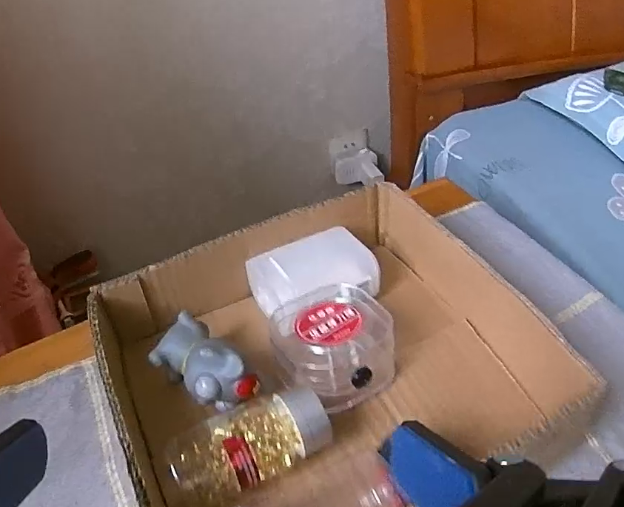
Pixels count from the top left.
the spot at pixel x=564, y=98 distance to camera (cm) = 84.5
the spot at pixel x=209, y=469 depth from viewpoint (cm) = 27.4
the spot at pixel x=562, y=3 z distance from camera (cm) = 87.3
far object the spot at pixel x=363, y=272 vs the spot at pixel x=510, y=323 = spot at pixel x=363, y=272
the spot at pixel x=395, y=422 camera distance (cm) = 33.8
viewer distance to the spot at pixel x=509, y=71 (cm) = 88.2
